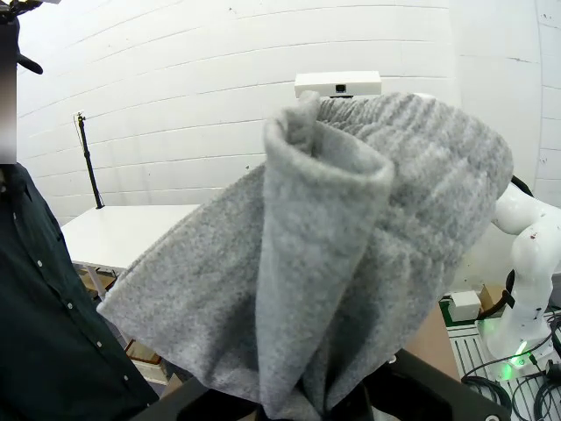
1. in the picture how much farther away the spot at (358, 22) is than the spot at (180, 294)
4.2 feet.
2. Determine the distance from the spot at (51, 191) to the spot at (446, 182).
8.8 feet.
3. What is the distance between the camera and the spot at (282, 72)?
5.0 feet.
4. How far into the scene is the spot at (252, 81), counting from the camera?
5.1 feet.
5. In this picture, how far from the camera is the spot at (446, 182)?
0.2 feet.
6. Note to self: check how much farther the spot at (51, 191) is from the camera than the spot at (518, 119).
2.3 feet.
